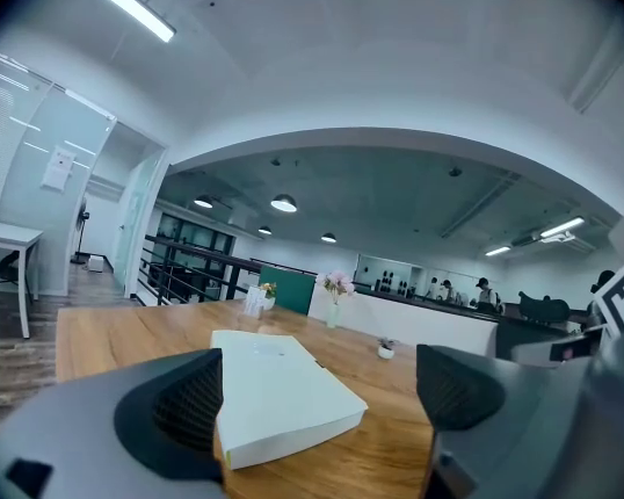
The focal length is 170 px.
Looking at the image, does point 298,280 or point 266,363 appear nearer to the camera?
point 266,363

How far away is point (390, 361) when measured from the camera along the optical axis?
534mm

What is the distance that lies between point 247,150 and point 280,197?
1.49 metres

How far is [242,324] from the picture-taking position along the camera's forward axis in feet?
2.09

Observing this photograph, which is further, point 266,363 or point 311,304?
point 311,304

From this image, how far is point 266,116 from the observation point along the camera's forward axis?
1.61 metres

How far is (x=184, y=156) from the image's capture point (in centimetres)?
214.3

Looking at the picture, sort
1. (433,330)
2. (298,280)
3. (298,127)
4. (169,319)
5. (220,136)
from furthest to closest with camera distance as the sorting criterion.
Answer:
(220,136) > (298,127) > (298,280) > (433,330) > (169,319)

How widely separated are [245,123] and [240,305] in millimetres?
1975

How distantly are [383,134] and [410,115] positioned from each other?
0.26m

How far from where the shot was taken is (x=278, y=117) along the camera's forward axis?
5.003ft

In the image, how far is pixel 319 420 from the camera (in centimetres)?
18.3

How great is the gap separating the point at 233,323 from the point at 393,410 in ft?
2.00

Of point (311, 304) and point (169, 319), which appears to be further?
point (311, 304)

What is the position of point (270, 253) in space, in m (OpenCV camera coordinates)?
(-1.306, 0.121, 5.489)

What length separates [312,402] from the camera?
223 millimetres

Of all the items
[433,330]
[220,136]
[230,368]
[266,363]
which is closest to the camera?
[230,368]

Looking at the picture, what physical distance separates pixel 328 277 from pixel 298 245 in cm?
503.0

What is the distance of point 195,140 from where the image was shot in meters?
2.15

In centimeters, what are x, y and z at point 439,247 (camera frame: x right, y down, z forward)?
(386.1, -11.5, 459.5)

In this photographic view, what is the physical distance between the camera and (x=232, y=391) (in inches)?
8.14

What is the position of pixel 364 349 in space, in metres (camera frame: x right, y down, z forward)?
(0.211, 0.404, 0.617)

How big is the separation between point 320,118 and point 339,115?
0.16 metres
